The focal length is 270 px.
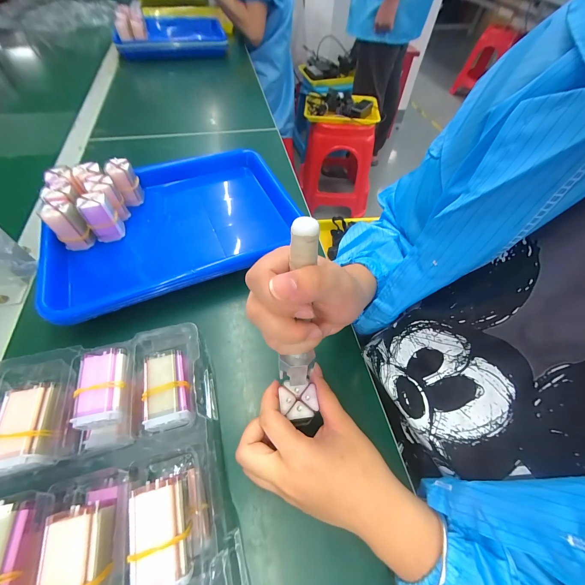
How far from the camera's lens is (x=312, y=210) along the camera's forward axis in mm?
1589

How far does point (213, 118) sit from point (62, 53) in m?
0.564

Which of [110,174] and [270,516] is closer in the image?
[270,516]

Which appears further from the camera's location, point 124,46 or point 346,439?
point 124,46

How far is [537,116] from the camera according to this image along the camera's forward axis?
13.7 centimetres

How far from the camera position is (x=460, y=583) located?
0.175 m

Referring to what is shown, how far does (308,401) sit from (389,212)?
9.20 inches

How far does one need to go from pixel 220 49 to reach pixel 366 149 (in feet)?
2.455

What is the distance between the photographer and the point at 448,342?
0.194m

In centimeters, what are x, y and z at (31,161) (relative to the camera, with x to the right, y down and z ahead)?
(-50.2, -25.2, 52.0)

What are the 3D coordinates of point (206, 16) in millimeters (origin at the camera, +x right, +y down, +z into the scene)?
(-309, -985, 967)

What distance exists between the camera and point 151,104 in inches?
36.93

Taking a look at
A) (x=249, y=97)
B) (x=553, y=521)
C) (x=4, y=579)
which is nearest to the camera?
(x=553, y=521)

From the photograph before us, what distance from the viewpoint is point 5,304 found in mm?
331

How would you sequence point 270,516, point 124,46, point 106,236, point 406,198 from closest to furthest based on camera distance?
1. point 270,516
2. point 406,198
3. point 106,236
4. point 124,46

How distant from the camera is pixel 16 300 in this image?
1.123ft

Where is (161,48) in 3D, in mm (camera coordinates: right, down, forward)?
(-375, -699, 773)

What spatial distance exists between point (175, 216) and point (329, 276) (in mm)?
343

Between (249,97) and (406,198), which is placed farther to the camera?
(249,97)

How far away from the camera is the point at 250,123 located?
1189mm

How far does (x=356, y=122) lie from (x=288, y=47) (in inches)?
15.17

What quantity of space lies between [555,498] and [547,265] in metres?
0.116

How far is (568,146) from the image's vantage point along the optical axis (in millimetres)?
129
